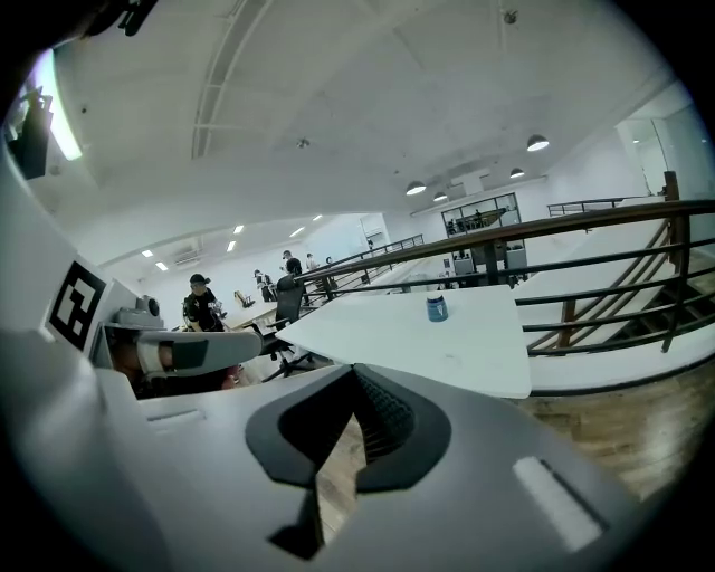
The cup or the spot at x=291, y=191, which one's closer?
cup
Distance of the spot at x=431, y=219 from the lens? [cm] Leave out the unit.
615
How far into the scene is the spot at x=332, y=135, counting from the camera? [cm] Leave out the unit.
244
